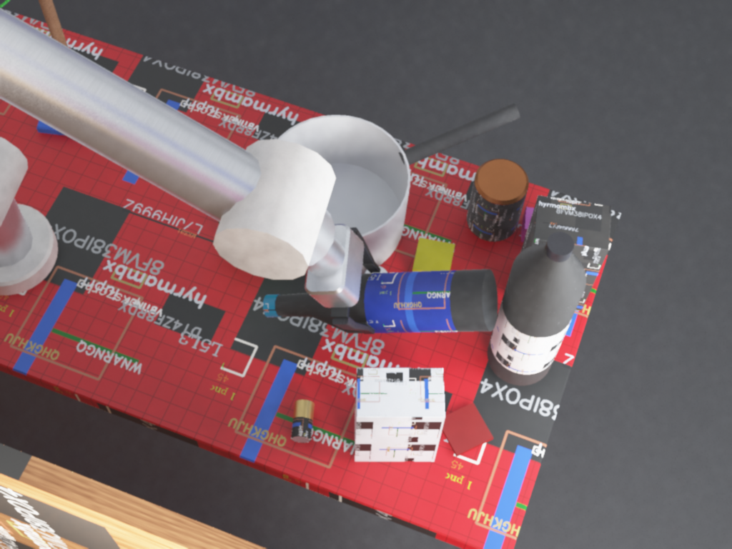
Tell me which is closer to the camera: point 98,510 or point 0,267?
point 98,510

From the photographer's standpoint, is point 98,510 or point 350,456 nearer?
point 98,510

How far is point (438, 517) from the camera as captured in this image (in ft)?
4.542

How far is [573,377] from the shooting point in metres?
2.127

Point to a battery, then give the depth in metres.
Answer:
(302, 421), 1.412 metres

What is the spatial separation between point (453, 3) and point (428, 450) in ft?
4.780

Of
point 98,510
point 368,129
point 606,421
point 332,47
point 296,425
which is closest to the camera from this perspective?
point 98,510

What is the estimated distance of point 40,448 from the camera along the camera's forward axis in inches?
80.21

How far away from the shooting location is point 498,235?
5.086ft

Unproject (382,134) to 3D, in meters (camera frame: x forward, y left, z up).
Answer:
(1.520, -0.023, 0.194)

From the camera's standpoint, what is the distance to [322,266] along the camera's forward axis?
1.218 m

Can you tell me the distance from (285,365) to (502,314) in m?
0.310

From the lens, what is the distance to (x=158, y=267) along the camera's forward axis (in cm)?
153.9

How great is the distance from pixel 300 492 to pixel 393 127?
831mm

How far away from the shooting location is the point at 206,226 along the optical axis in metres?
1.572

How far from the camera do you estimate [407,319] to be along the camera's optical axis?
134.7cm

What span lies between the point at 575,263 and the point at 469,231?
0.343 m

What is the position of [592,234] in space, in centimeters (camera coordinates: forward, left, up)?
(137.9, -28.4, 5.1)

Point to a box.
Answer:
(398, 414)
